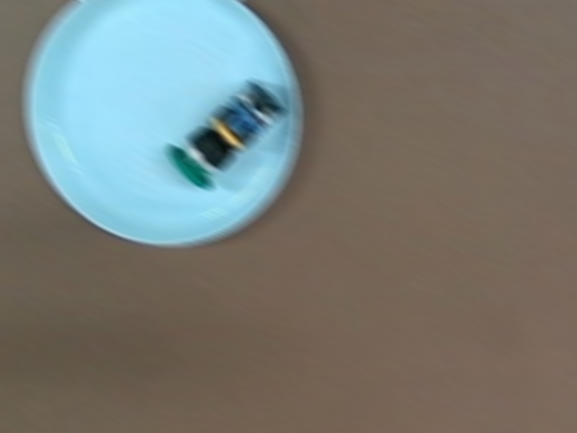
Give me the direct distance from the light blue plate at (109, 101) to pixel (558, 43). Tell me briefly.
I'd say 32.1cm.
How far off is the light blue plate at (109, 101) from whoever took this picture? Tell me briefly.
The light blue plate at (109, 101) sits about 60.7cm away.
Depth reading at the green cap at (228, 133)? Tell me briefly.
Its depth is about 56.3cm.
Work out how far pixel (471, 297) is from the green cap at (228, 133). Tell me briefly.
21.4cm
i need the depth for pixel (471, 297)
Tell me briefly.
60.5cm, roughly.
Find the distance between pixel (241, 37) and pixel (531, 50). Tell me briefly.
Close to 20.4cm.
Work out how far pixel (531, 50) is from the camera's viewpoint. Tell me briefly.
It's roughly 56.5cm from the lens.
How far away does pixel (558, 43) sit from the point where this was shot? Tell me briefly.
I'd say 56.2cm.
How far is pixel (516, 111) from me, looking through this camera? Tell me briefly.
It's roughly 57.5cm from the lens.
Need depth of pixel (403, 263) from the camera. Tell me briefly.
Looks like 60.6cm.
